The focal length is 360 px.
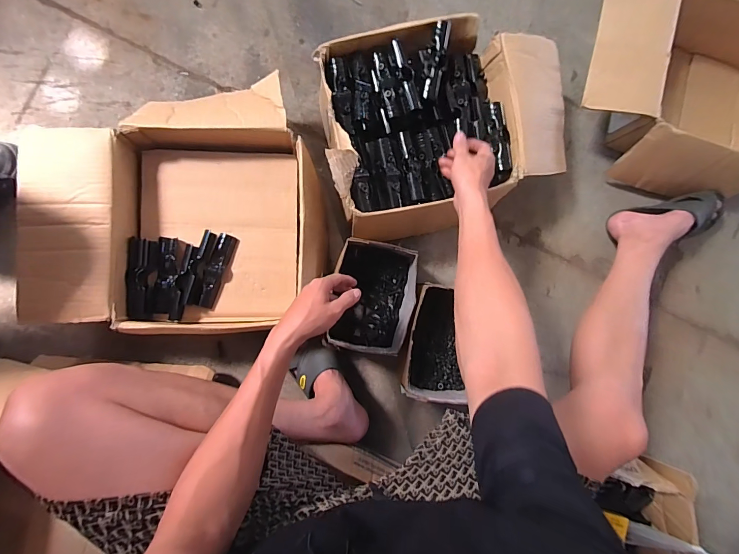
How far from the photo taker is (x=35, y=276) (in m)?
0.547

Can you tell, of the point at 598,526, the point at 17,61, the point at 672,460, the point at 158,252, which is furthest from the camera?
the point at 672,460

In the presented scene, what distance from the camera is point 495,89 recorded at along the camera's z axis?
2.257ft

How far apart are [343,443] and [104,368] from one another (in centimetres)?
38.5

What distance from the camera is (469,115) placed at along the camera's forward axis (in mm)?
688

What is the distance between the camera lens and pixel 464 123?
2.239ft

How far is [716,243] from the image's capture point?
831 millimetres

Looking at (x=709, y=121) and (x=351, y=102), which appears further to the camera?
(x=709, y=121)

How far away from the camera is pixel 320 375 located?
65.3 centimetres

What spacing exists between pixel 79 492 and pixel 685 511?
37.65 inches

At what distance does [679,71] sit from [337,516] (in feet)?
3.737

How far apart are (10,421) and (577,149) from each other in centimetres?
102.1

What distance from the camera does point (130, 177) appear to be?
1.967 ft

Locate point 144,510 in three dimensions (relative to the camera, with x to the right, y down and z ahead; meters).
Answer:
(-0.241, 0.250, 0.387)

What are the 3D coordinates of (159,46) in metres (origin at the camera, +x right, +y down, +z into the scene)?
(-0.412, -0.453, 0.712)

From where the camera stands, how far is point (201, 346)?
69.7 cm

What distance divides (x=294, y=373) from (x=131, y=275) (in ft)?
1.061

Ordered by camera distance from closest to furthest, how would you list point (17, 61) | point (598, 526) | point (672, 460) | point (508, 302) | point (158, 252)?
point (598, 526) < point (508, 302) < point (158, 252) < point (17, 61) < point (672, 460)

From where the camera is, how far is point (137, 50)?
705 mm

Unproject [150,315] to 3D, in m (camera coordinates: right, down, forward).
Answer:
(-0.363, 0.064, 0.599)

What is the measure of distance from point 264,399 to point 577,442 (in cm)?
45.9

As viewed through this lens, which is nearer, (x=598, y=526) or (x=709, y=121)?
(x=598, y=526)

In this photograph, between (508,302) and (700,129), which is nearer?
(508,302)
